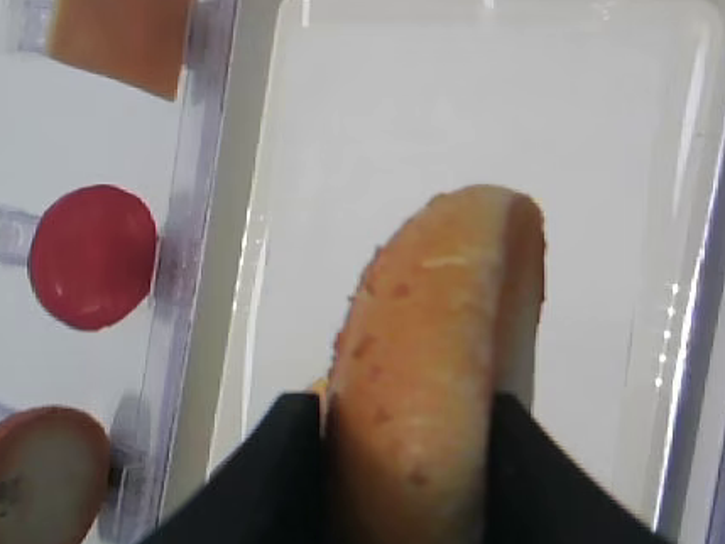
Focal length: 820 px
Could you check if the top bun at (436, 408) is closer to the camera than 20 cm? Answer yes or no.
yes
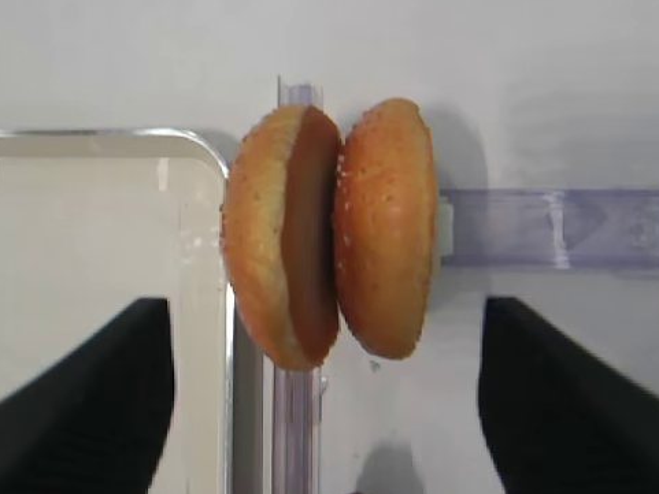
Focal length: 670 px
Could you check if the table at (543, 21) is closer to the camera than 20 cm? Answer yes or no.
no
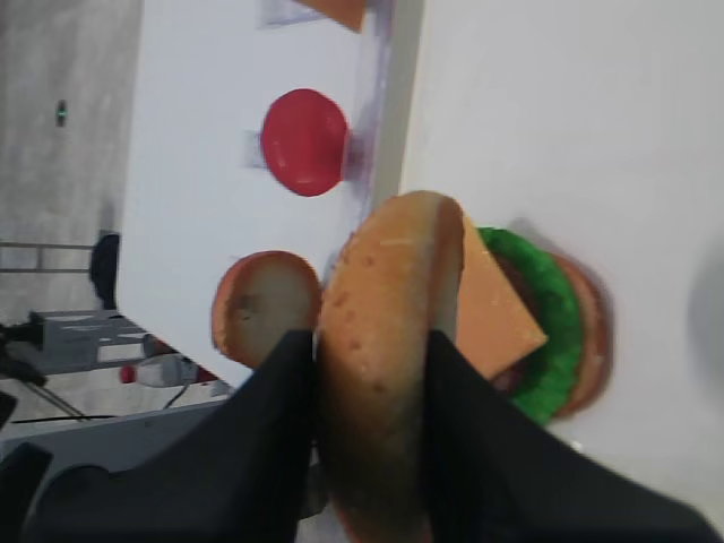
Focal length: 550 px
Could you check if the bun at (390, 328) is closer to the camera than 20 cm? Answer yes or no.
yes
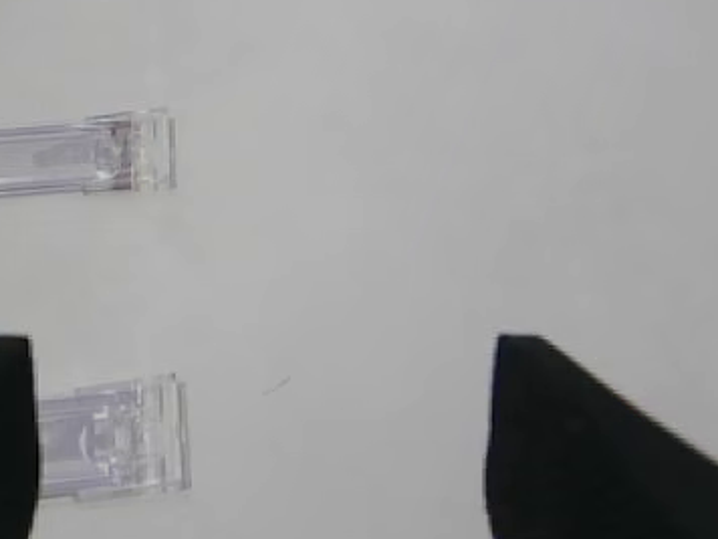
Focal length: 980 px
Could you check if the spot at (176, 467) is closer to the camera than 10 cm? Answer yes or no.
no
